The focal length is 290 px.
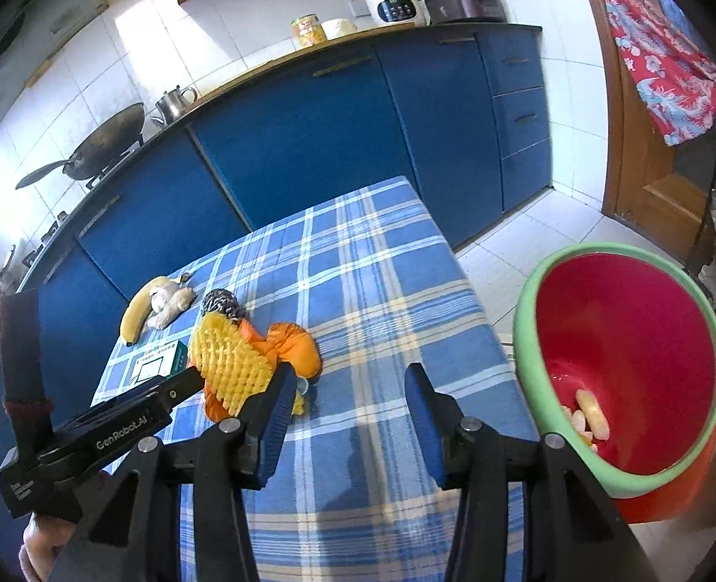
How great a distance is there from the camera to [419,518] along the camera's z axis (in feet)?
0.398

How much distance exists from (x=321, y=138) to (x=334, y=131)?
0.036 meters

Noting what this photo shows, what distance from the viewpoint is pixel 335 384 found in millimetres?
204

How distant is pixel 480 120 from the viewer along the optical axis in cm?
76.0

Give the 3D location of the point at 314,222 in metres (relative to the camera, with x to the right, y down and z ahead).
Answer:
(-0.060, -0.095, 0.389)

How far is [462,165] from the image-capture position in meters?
0.828

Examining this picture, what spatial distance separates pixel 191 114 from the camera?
444 millimetres

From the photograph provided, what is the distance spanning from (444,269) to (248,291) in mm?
222

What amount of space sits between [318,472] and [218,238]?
61.3cm

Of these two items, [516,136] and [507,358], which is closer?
[507,358]

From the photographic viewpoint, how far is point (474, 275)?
94.7cm

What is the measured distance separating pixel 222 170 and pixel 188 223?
146 millimetres

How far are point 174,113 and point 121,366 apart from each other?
83.1 cm

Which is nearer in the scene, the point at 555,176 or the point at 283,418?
the point at 283,418

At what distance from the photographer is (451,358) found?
0.187 m

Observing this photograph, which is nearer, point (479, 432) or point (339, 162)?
point (479, 432)

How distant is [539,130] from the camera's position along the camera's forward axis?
0.892 m

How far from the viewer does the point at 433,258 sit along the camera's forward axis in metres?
0.261

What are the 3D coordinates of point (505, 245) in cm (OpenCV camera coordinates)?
(56.1, -17.4, 99.0)

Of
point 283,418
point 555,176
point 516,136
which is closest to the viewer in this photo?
point 283,418

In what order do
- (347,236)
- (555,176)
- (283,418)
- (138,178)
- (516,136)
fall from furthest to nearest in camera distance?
(555,176)
(516,136)
(138,178)
(347,236)
(283,418)

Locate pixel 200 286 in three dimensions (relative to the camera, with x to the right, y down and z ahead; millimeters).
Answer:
(-234, -7, 384)

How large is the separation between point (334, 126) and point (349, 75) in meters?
0.137
